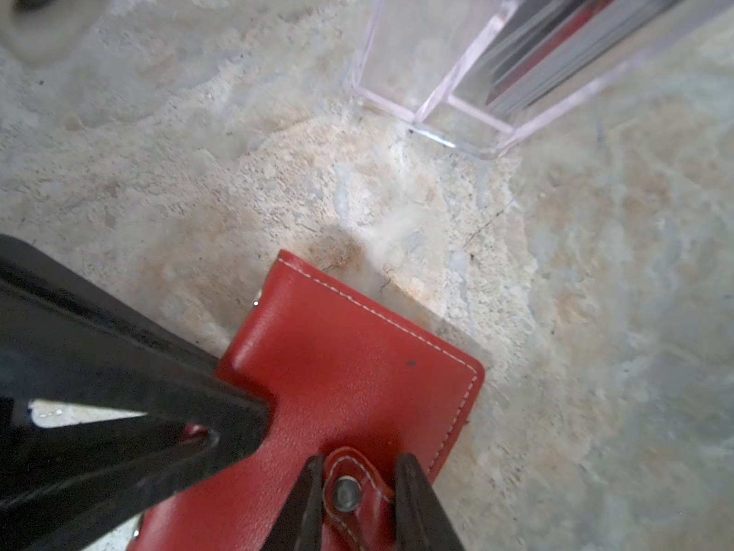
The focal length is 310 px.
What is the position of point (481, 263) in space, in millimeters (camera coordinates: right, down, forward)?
(42, -3, 114)

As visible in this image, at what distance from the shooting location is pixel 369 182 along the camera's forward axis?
123 millimetres

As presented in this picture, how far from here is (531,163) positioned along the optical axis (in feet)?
0.389

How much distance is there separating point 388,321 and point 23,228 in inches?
6.43

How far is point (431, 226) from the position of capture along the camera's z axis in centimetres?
11.8

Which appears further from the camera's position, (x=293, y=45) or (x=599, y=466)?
(x=293, y=45)

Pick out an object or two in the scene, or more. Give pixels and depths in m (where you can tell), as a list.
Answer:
- table [602,285]: 0.110 m
- clear stand [431,119]
- wallet [349,363]: 0.097 m
- cards [550,58]: 0.078 m

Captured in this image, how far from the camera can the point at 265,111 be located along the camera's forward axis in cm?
13.1

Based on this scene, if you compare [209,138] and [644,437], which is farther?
[209,138]

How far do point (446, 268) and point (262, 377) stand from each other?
0.073m

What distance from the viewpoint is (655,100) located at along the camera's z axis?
0.119 m

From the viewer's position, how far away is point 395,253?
117mm

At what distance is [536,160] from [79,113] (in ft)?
0.633

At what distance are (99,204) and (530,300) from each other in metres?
0.177

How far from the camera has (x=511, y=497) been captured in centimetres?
10.1

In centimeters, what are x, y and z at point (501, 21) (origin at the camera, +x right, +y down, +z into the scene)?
(3.0, -5.3, 7.5)

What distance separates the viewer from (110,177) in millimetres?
133
